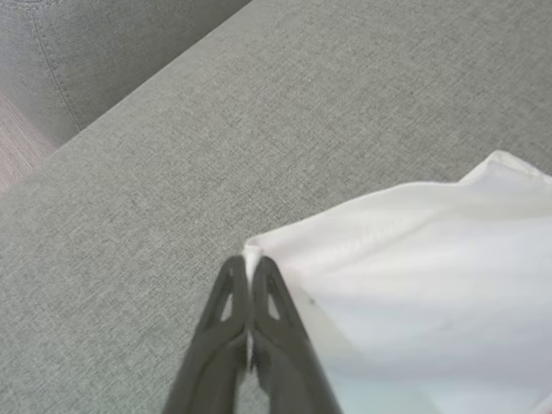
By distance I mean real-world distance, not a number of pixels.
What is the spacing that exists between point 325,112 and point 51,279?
14.8 cm

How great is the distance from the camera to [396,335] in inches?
5.32

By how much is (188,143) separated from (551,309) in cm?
16.3

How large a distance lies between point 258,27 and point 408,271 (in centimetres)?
16.5

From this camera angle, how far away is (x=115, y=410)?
5.68 inches

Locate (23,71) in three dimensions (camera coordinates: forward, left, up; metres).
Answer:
(0.328, 0.215, 0.116)

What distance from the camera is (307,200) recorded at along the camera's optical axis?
17.3 cm

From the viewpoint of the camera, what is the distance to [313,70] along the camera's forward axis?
0.207 m

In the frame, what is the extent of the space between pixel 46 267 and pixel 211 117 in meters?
0.107

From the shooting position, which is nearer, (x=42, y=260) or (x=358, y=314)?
(x=358, y=314)

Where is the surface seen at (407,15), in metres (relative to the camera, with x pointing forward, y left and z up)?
(0.215, -0.067, 0.098)

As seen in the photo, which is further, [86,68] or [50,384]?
[86,68]

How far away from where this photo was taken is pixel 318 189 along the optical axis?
17.5 cm

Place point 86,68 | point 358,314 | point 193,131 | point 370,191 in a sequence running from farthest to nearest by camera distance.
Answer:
point 86,68 → point 193,131 → point 370,191 → point 358,314

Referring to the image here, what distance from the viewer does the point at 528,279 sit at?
139 mm

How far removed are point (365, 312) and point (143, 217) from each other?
0.106m

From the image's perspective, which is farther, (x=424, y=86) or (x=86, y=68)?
(x=86, y=68)

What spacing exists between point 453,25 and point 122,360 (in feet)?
0.723

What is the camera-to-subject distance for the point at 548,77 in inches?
7.46

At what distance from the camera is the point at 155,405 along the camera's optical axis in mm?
143

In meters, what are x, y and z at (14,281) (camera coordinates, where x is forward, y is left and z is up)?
(0.174, 0.122, -0.034)

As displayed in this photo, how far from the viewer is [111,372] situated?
0.493ft

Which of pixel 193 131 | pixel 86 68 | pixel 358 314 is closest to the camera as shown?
pixel 358 314
